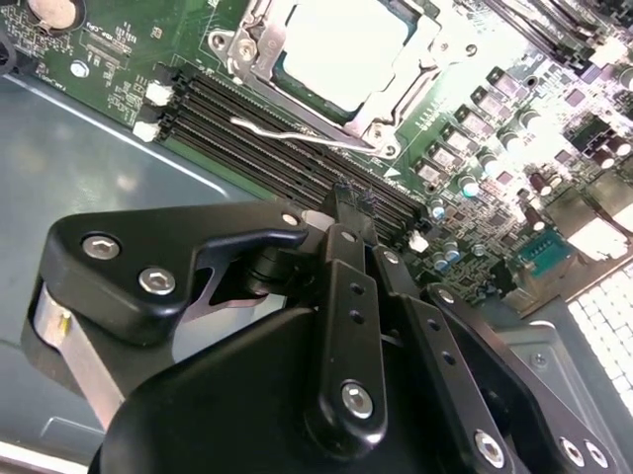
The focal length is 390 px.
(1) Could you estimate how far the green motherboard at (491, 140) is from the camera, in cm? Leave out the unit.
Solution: 19.0
